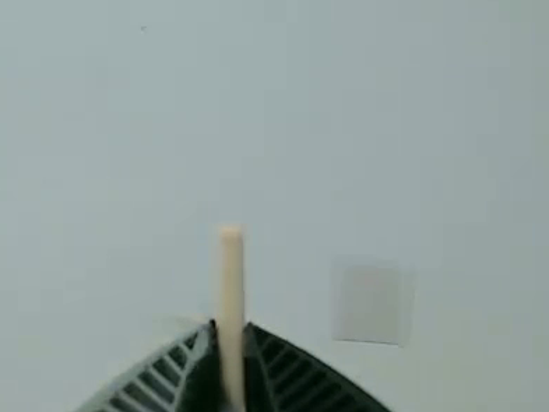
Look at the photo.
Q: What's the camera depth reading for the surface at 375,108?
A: Relative to the camera, the surface at 375,108 sits at a depth of 491 mm.
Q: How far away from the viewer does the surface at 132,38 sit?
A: The surface at 132,38 lies at roughly 465 mm from the camera.
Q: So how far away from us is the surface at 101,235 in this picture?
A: The distance between the lens and the surface at 101,235 is 445 mm.
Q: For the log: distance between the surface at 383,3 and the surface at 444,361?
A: The Euclidean distance from the surface at 383,3 to the surface at 444,361 measures 283 mm.
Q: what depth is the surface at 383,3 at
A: The distance between the lens and the surface at 383,3 is 501 mm.
